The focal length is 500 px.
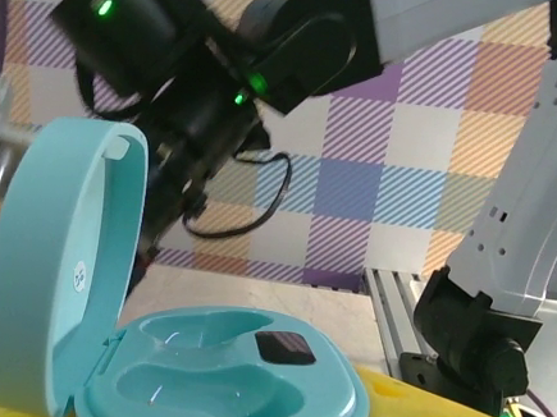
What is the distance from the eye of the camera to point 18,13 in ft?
2.204

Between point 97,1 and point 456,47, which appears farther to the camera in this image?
point 456,47

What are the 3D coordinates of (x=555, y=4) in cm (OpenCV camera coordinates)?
(20.3, -15.1, 39.5)

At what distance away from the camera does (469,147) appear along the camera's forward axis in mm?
723

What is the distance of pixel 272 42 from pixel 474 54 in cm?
50.4

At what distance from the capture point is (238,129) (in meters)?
0.286

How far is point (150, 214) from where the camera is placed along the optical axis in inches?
9.94

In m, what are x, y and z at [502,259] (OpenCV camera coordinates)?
(0.168, 0.038, 0.400)

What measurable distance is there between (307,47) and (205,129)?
0.223 ft

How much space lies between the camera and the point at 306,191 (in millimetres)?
750

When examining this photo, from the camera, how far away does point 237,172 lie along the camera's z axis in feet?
2.432

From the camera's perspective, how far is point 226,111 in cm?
27.9

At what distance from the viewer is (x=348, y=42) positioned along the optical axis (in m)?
0.264

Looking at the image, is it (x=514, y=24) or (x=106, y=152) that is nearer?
(x=106, y=152)

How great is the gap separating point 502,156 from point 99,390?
0.742 metres

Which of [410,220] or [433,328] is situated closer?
[433,328]

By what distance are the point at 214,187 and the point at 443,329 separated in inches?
16.38

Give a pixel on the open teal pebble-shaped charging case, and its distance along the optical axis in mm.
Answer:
[224, 393], 75 mm
